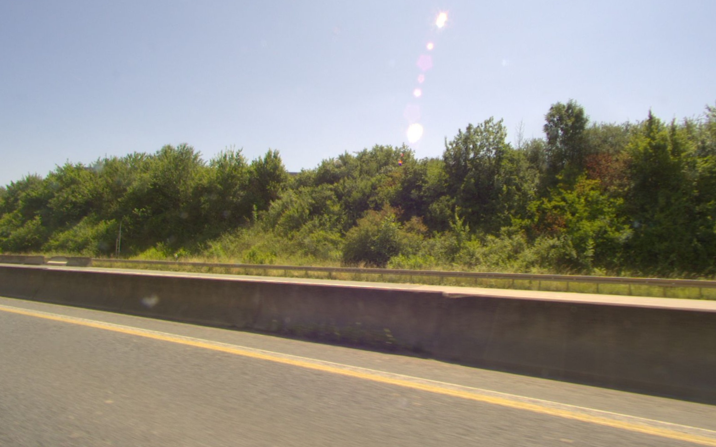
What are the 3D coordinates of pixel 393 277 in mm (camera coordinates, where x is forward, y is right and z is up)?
(27010, 2166, -3127)

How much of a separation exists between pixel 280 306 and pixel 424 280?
18.7 meters

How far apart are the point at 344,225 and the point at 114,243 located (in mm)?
31534

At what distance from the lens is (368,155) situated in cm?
4580

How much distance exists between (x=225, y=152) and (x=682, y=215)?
40898mm

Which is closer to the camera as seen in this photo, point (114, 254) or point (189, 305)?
point (189, 305)

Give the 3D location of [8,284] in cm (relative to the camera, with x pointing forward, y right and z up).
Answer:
(1323, -995, -168)

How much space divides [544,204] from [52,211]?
67.0 metres

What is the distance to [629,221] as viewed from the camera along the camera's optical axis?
25.0 meters

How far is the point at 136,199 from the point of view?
184 feet

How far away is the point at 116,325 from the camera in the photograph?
8091 millimetres

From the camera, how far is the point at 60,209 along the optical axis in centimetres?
6436

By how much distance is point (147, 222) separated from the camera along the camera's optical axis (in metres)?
55.5

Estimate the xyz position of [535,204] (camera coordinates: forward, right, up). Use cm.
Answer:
(2897, 1158, 121)

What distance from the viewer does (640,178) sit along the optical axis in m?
28.5

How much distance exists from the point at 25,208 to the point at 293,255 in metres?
60.7

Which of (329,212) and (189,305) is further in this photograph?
(329,212)

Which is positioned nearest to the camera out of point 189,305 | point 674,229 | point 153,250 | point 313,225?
point 189,305

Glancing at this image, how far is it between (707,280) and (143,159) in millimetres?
66440

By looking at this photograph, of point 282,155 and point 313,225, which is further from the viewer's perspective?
point 282,155

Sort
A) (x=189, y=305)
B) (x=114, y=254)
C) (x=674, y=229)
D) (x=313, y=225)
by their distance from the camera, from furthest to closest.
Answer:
(x=114, y=254) → (x=313, y=225) → (x=674, y=229) → (x=189, y=305)

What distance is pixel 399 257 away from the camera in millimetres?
29419

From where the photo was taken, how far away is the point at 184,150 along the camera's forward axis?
52963 millimetres
